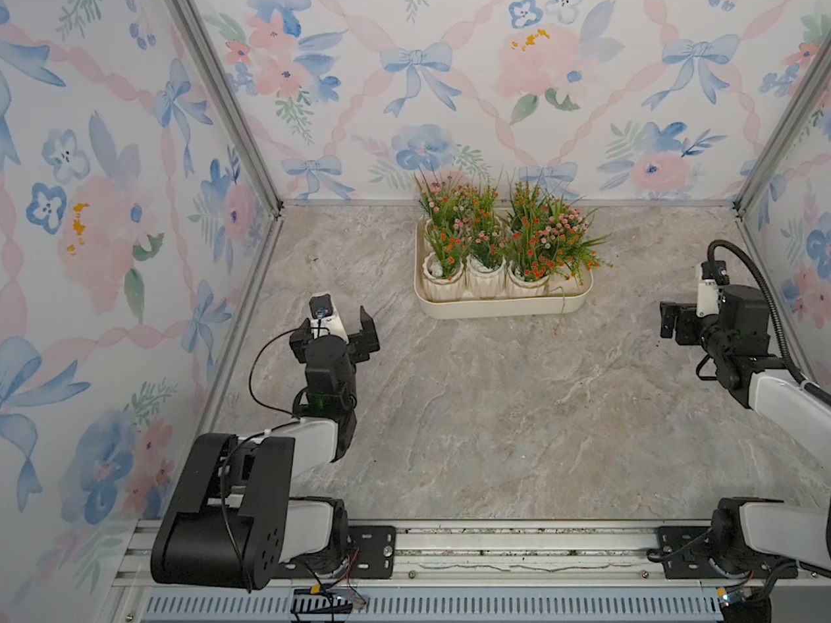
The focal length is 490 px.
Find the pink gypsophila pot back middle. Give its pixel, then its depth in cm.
(487, 263), 103.1 cm
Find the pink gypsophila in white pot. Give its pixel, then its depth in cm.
(442, 201), 100.1 cm
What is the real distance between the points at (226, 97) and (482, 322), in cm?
69.9
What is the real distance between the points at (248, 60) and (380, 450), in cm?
79.0
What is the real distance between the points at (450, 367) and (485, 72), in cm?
60.0
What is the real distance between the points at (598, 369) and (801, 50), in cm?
74.1
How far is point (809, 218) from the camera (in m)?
1.040
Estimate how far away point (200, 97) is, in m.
0.973
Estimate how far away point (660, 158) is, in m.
1.171
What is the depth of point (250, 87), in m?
1.023
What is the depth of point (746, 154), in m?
1.156
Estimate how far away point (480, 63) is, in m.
0.993
